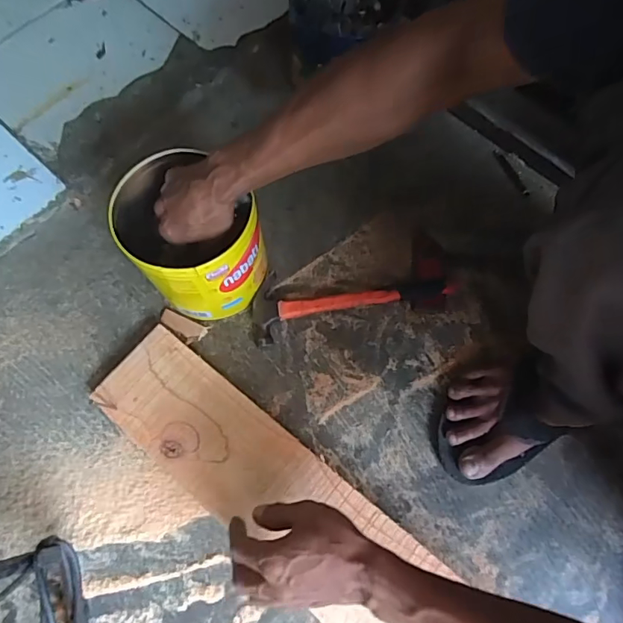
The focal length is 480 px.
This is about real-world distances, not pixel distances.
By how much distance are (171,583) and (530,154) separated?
2.346ft

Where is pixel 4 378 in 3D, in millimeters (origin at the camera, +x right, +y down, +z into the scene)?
(-382, 83, 602)

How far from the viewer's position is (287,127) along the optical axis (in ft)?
1.387

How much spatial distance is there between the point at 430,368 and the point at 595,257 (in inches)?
14.21

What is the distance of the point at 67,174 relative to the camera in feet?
2.244

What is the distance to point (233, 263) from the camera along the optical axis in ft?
1.672

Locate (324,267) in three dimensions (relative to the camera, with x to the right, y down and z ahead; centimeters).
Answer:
(1.8, -6.0, 64.4)

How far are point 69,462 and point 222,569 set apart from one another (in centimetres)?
21.7

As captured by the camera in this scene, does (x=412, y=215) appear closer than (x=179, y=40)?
Yes

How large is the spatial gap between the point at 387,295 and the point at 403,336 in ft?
0.190

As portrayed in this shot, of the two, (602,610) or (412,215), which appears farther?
(412,215)

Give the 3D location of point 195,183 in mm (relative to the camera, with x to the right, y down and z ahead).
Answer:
(-117, -129, 481)

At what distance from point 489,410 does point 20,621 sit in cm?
55.8

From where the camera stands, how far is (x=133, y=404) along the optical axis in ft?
1.858

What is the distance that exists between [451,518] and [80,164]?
684mm

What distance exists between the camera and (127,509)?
1.801ft

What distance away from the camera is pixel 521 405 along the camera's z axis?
1.676ft

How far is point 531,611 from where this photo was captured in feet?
1.136

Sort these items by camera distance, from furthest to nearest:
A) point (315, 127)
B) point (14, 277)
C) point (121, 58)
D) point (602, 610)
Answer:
point (121, 58) > point (14, 277) > point (602, 610) > point (315, 127)

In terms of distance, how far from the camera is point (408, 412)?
584 millimetres

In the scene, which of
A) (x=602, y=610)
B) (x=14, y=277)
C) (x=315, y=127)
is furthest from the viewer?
(x=14, y=277)

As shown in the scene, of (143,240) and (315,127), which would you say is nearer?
(315,127)

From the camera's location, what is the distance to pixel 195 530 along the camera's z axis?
0.542 m
